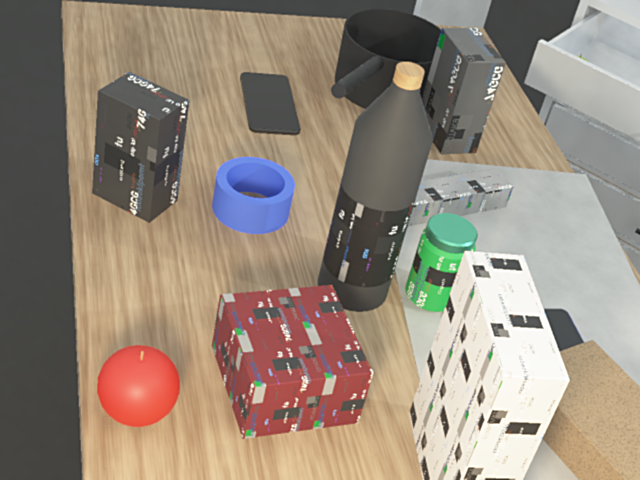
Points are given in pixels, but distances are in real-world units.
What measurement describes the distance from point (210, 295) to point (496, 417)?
0.442 m

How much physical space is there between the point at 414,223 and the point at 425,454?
1.361ft

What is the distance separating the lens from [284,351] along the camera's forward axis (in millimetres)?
1094

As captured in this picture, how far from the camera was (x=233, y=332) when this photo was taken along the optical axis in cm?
110.3

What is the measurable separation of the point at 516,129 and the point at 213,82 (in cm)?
48.0

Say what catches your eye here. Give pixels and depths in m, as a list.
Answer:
- pot (384, 41): 1.744 m

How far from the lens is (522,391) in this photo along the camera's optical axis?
91.1cm

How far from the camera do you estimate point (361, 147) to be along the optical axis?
45.37 inches

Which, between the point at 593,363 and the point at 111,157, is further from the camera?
the point at 111,157

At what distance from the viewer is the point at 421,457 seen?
1106 mm

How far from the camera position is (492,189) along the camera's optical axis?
57.68 inches

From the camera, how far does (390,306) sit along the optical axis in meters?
1.299

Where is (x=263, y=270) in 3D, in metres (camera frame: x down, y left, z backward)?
(0.037, 0.069, -1.309)

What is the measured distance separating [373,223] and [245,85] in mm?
506

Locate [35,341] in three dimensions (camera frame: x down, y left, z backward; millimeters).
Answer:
(188, 528, -1975)

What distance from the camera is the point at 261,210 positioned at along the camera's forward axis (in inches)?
52.64

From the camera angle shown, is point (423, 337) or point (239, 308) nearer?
point (239, 308)
